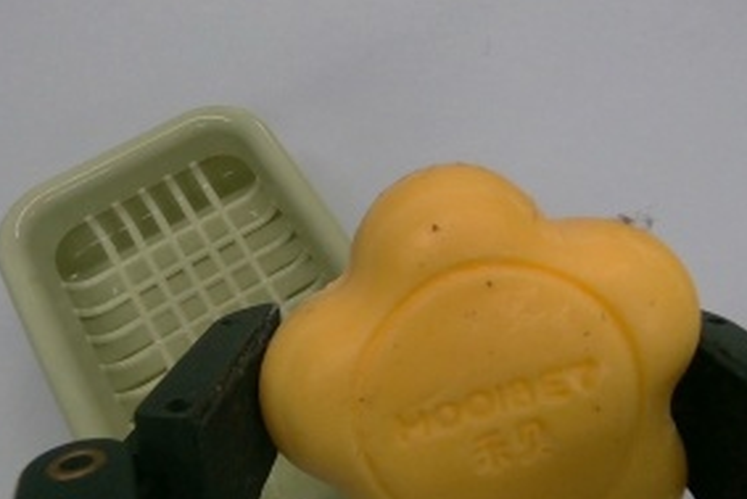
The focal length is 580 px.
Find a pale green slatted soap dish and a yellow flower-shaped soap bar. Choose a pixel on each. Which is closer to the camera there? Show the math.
Pale green slatted soap dish: pixel (180, 233), depth ≈ 17.8 cm
Yellow flower-shaped soap bar: pixel (476, 368), depth ≈ 7.0 cm
Compare the depths: 7.0 < 17.8
Answer: yellow flower-shaped soap bar
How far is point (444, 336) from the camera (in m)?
0.07
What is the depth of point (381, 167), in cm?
20.5
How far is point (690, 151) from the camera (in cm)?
21.0
